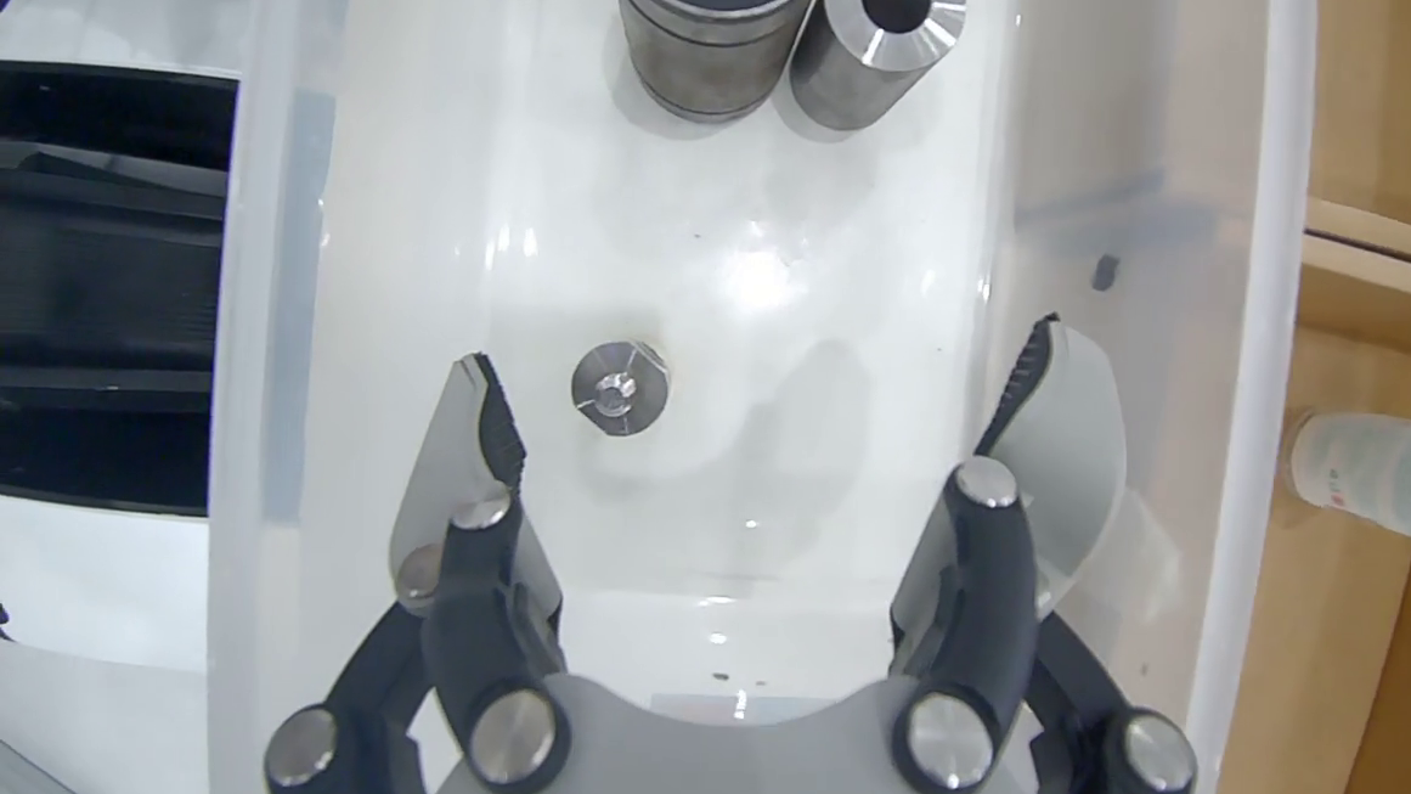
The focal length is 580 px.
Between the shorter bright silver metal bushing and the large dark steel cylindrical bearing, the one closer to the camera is the large dark steel cylindrical bearing.
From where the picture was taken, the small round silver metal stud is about 15 cm away.
